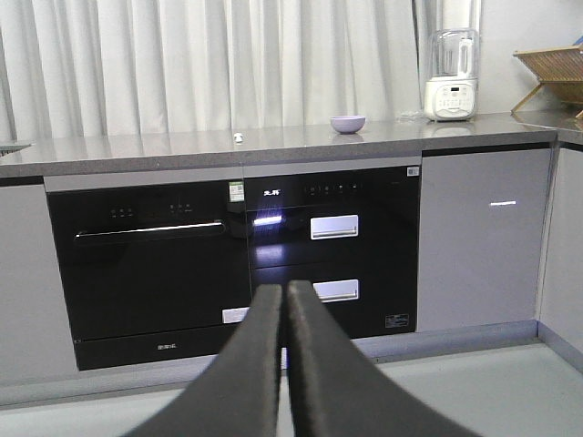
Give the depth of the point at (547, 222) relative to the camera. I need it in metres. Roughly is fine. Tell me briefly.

It's 1.6 meters away.

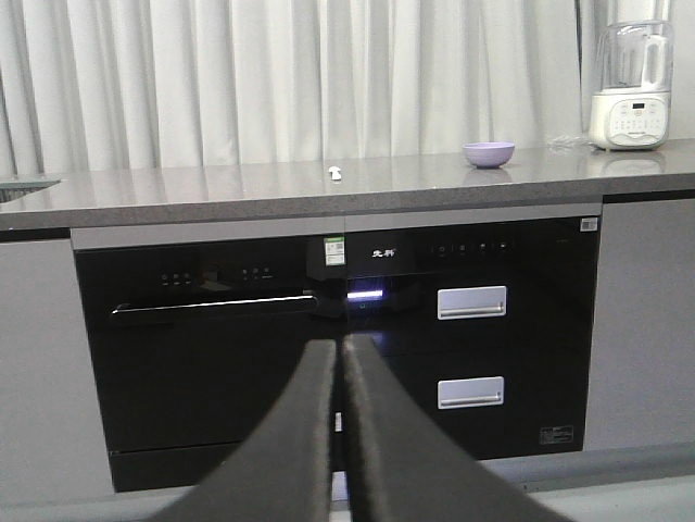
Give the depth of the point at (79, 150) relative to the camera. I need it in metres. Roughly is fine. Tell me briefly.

It's 1.8 meters away.

